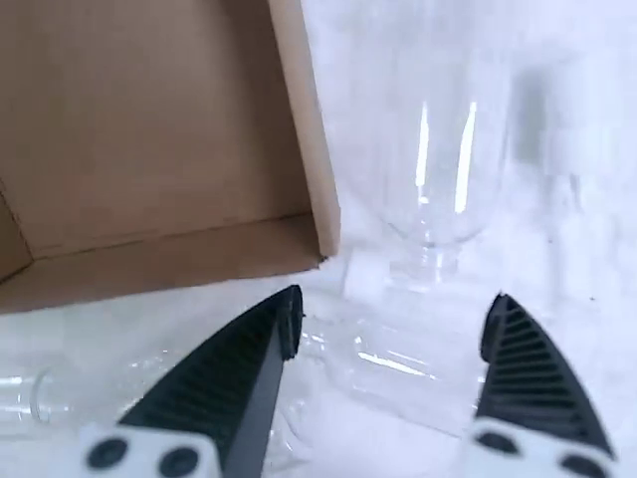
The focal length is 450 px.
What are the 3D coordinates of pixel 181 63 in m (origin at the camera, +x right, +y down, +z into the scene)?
(-0.055, -0.067, 0.171)

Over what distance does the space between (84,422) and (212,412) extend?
0.20 meters

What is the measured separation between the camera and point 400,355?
21.8 cm

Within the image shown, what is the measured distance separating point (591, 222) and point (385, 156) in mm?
92

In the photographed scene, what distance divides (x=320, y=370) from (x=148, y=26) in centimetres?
16.8

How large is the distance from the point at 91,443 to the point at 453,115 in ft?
0.52

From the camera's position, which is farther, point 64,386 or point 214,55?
point 64,386

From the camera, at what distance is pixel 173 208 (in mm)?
194

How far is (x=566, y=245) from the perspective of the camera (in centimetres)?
19.5

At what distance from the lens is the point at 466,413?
0.753 ft

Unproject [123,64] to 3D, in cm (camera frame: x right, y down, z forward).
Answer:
(-7.8, -6.7, 17.2)

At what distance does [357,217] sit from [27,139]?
14.0 centimetres

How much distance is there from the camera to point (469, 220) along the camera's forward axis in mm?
192

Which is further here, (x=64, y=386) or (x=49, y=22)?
(x=64, y=386)

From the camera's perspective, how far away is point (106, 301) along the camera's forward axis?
0.706 feet

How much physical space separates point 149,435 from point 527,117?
16.6 cm

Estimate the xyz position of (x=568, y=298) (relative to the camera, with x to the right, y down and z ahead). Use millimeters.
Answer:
(109, 27, 204)

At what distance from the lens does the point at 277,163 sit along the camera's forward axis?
0.605 feet

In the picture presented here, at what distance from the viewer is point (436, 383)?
223 mm

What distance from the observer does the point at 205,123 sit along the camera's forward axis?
0.18m
